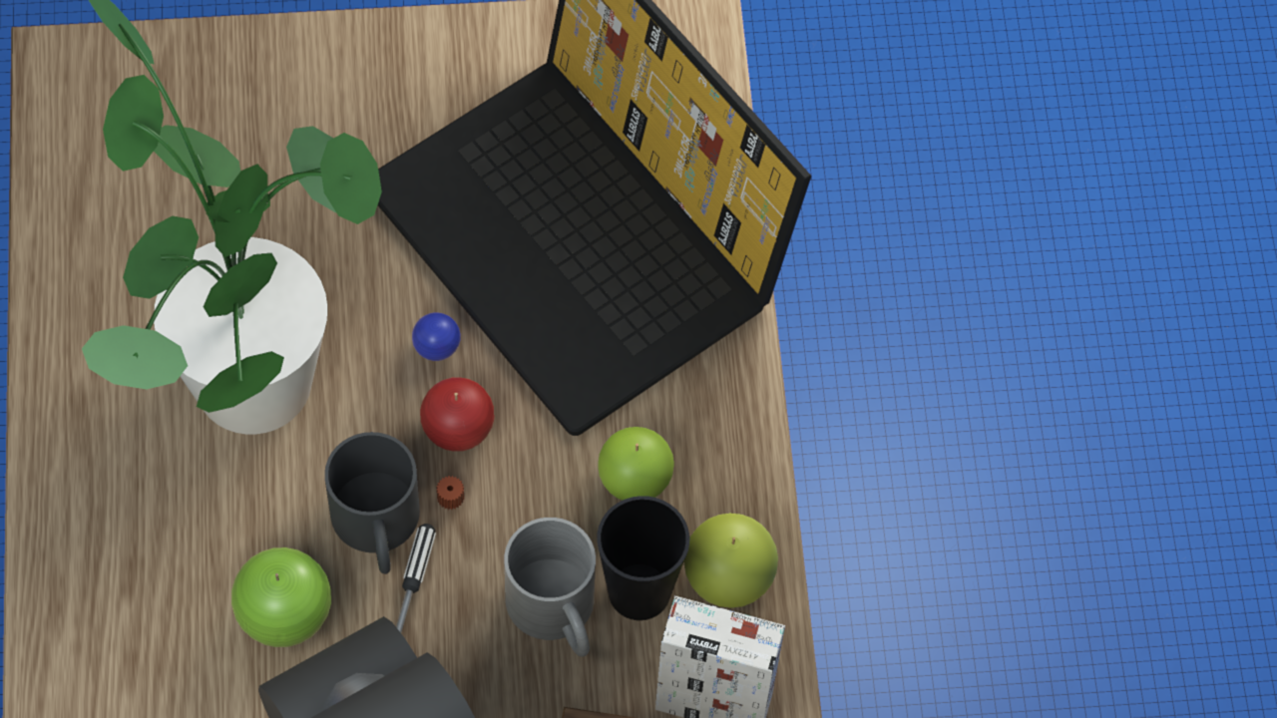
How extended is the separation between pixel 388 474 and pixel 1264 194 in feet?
4.59

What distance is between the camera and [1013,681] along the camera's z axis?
3.38 metres

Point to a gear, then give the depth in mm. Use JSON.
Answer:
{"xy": [450, 493], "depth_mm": 2669}

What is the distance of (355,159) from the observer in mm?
2369

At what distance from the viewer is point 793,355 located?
3.55 m

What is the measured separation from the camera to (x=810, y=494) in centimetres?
347.4

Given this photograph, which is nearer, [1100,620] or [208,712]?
[208,712]

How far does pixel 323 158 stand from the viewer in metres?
2.36

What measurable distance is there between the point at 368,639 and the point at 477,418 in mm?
324

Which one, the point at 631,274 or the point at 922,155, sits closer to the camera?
the point at 631,274

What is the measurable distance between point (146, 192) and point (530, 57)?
37.8 centimetres

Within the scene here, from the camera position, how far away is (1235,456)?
3.51 metres

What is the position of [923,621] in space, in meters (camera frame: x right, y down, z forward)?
(0.313, 0.289, 3.408)

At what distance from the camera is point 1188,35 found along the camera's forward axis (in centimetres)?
376.7

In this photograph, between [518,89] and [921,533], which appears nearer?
[518,89]

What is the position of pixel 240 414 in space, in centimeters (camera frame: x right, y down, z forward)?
(-34.0, 4.7, 265.2)

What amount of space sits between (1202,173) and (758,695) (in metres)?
1.39

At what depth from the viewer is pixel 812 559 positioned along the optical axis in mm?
3438

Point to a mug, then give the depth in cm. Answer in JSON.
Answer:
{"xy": [551, 581], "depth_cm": 265.0}
